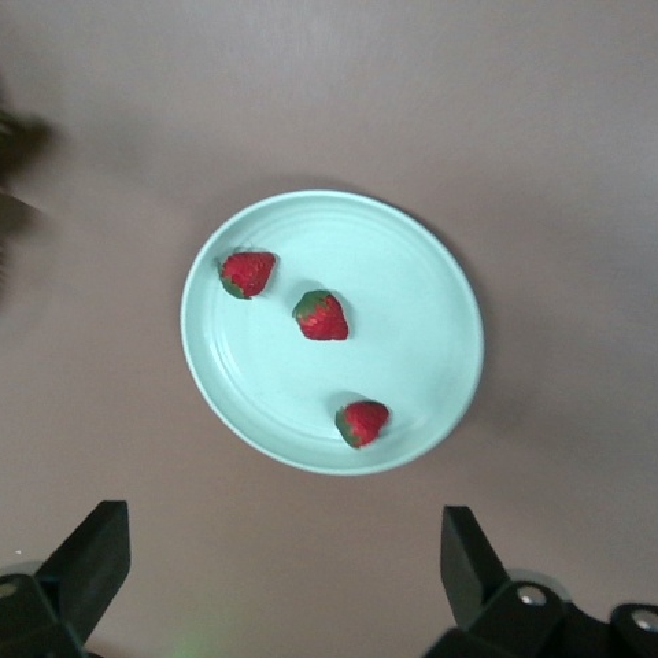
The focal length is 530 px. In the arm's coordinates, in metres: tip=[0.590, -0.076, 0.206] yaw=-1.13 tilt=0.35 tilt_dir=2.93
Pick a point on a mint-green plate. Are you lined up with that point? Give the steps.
Mint-green plate: pixel (277, 384)
Spot straight below the gripper: (370, 317)
Offset right in the picture: about -0.068 m
Offset up in the picture: about -0.057 m
Picture right, in the arm's axes = (cos(yaw), sin(yaw)) = (cos(-1.13), sin(-1.13)) = (0.427, -0.904)
Picture up, in the arm's axes = (-sin(yaw), cos(yaw)) = (0.904, 0.427)
Move = offset right * picture right + offset up * picture up = -0.068 * (0.427, -0.904) + (-0.057) * (0.904, 0.427) = (-0.081, 0.037) m
New position = tip + move = (0.590, -0.076) + (-0.081, 0.037) = (0.509, -0.039) m
Distance to move = sqrt((-0.081)^2 + 0.037^2) = 0.089 m
Lined up (within 0.02 m)? 0.089 >= 0.02, so no
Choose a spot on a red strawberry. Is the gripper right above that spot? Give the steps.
Red strawberry: pixel (320, 315)
Spot straight below the gripper: (370, 317)
Offset right in the picture: about -0.028 m
Offset up in the picture: about 0.009 m
Picture right, in the arm's axes = (cos(yaw), sin(yaw)) = (cos(-1.13), sin(-1.13)) = (0.427, -0.904)
Picture up, in the arm's axes = (-sin(yaw), cos(yaw)) = (0.904, 0.427)
Move = offset right * picture right + offset up * picture up = -0.028 * (0.427, -0.904) + 0.009 * (0.904, 0.427) = (-0.004, 0.029) m
New position = tip + move = (0.590, -0.076) + (-0.004, 0.029) = (0.586, -0.047) m
Distance to move = sqrt((-0.004)^2 + 0.029^2) = 0.029 m
Lined up (within 0.02 m)? 0.029 >= 0.02, so no
